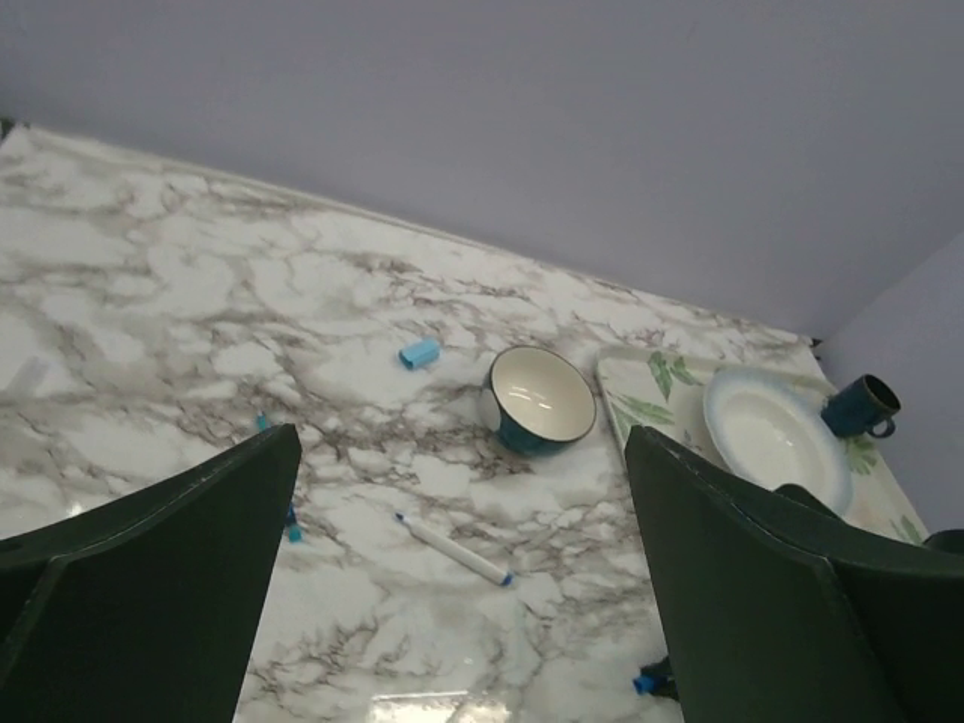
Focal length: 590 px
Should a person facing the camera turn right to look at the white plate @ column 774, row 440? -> No
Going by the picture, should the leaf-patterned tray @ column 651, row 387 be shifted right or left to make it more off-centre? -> Right
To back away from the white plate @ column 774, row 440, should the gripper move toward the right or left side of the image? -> Left
